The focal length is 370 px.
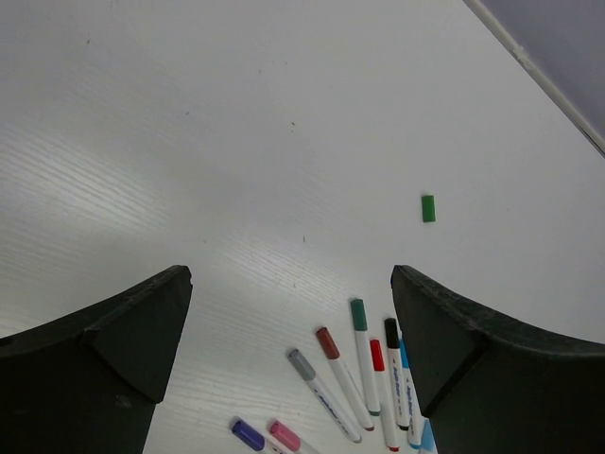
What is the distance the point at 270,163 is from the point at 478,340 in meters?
0.275

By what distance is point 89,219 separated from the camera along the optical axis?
0.873 ft

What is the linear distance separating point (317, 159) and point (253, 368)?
19.9cm

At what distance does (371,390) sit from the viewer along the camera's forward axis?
1.223 ft

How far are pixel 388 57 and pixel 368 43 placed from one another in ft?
0.095

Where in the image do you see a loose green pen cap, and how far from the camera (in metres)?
(427, 209), 0.411 metres

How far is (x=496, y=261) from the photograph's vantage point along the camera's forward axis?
474 mm

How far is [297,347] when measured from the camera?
34.2cm

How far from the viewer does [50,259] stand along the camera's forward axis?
10.04 inches

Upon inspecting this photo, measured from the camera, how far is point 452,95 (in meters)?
0.439

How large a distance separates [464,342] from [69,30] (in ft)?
1.045

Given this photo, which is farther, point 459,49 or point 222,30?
point 459,49

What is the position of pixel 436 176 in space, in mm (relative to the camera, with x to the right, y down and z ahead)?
(151, -64, 425)

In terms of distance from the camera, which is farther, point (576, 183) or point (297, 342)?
point (576, 183)

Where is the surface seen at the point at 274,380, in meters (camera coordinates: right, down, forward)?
(-0.028, 0.133, 0.332)

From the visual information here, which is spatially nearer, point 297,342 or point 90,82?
point 90,82

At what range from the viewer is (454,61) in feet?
1.446

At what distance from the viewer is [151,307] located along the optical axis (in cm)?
11.3
